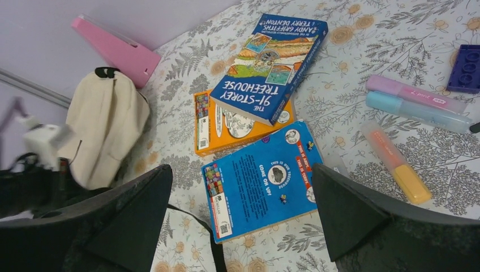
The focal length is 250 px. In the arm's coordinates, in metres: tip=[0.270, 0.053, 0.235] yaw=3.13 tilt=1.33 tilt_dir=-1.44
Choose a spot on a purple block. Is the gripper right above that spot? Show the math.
Purple block: at (467, 68)
Spot straight below the gripper: (325, 212)
Error right in the image ≈ 0.200 m
Error up in the image ≈ 0.162 m
Image right, in the arm's axes = (cos(yaw), sin(yaw)) = (cos(3.13), sin(3.13)) = (-1.000, 0.012)
Image up, in the arm's axes = (-sin(yaw), cos(yaw)) = (-0.012, -1.000)
Move = error right × image right + error up × image up = 0.200 × (-1.000, 0.012) + 0.162 × (-0.012, -1.000) = (-0.202, -0.160) m
Target = tip + move = (0.270, 0.053) + (-0.202, -0.160) = (0.068, -0.107) m
Distance to move = √((-0.202)² + (-0.160)²) = 0.258 m
Lined up (within 0.02 m)? 0.258 ≥ 0.02, so no
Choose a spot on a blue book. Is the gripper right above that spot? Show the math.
Blue book: at (263, 181)
Spot straight below the gripper: (325, 212)
Error right in the image ≈ -0.081 m
Error up in the image ≈ 0.048 m
Image right, in the arm's axes = (cos(yaw), sin(yaw)) = (cos(3.13), sin(3.13)) = (-1.000, 0.012)
Image up, in the arm's axes = (-sin(yaw), cos(yaw)) = (-0.012, -1.000)
Move = error right × image right + error up × image up = -0.081 × (-1.000, 0.012) + 0.048 × (-0.012, -1.000) = (0.080, -0.049) m
Target = tip + move = (0.270, 0.053) + (0.080, -0.049) = (0.350, 0.004) m
Distance to move = √(0.080² + (-0.049)²) = 0.094 m
Lined up (within 0.02 m)? 0.094 ≥ 0.02, so no
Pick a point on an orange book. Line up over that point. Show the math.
Orange book: at (218, 122)
Spot straight below the gripper: (325, 212)
Error right in the image ≈ -0.169 m
Error up in the image ≈ 0.172 m
Image right, in the arm's axes = (cos(yaw), sin(yaw)) = (cos(3.13), sin(3.13)) = (-1.000, 0.012)
Image up, in the arm's axes = (-sin(yaw), cos(yaw)) = (-0.012, -1.000)
Move = error right × image right + error up × image up = -0.169 × (-1.000, 0.012) + 0.172 × (-0.012, -1.000) = (0.167, -0.174) m
Target = tip + move = (0.270, 0.053) + (0.167, -0.174) = (0.437, -0.121) m
Distance to move = √(0.167² + (-0.174)²) = 0.241 m
Lined up before moving (within 0.02 m)? 0.241 ≥ 0.02, so no
